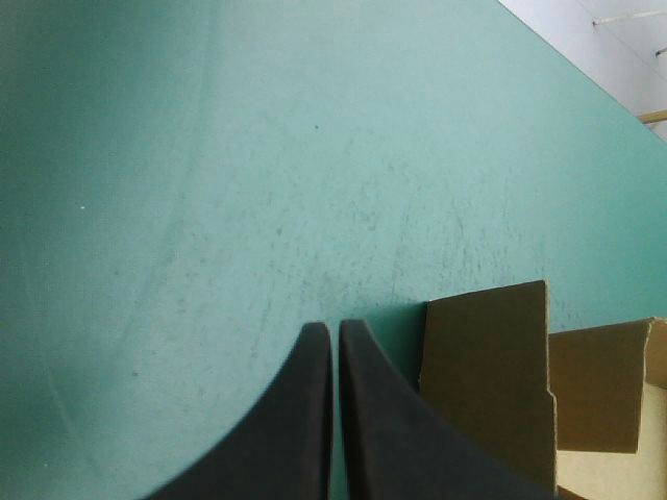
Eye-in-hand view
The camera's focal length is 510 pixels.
What's the depth of the spot at pixel <500, 68> in this frame?
=> From the look of it, the spot at pixel <500, 68> is 19 inches from the camera.
Tell me the distance from the viewpoint to the spot at pixel <575, 158>.
=> The estimated depth of the spot at pixel <575, 158> from the camera is 20 inches.
If you measured from the camera, would the spot at pixel <327, 40> or the spot at pixel <544, 267> be closer?
=> Of the spot at pixel <327, 40> and the spot at pixel <544, 267>, the lower depth value goes to the spot at pixel <327, 40>.
Q: distance between the spot at pixel <327, 40> and the spot at pixel <575, 158>?
=> A straight line from the spot at pixel <327, 40> to the spot at pixel <575, 158> would be 11 inches long.
Is it the spot at pixel <240, 447> or the spot at pixel <151, 455> that's closer to the camera?
=> Between the spot at pixel <240, 447> and the spot at pixel <151, 455>, the one that comes first in depth is the spot at pixel <240, 447>.
How far into the scene is the spot at pixel <340, 81>, counting from the camera?
=> The depth of the spot at pixel <340, 81> is 15 inches.
